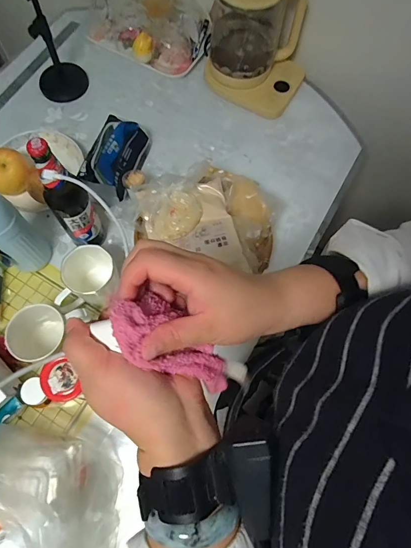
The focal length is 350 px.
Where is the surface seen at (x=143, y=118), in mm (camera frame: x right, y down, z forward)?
(-144, -357, 797)

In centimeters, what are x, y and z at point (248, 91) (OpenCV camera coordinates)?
(9.6, -40.9, 78.6)

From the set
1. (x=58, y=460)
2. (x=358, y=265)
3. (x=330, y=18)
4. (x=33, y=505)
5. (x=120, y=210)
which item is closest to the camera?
(x=358, y=265)

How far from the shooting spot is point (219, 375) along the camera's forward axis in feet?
0.928

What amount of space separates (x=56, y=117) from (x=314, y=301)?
757 millimetres

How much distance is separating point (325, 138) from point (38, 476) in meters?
0.846

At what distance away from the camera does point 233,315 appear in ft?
0.853

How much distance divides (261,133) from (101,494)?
77.5 cm

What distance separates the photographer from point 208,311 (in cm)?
25.4

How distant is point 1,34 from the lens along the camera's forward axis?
1396 millimetres

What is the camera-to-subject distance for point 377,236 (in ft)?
1.099

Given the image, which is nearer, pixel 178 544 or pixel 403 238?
pixel 178 544

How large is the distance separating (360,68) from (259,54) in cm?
30.1

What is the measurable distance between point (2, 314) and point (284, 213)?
0.588 m

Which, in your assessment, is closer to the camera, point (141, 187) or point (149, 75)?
point (141, 187)

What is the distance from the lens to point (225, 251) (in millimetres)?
631

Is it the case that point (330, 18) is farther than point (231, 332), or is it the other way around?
point (330, 18)

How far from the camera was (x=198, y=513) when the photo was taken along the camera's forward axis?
0.224 m

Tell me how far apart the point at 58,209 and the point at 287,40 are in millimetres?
624

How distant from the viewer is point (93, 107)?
79.6 cm

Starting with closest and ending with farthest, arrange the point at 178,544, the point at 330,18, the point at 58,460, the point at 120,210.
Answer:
the point at 178,544 < the point at 58,460 < the point at 120,210 < the point at 330,18

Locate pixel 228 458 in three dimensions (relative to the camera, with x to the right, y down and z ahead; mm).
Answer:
(15, 120, 232)

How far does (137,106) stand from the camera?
0.803 metres
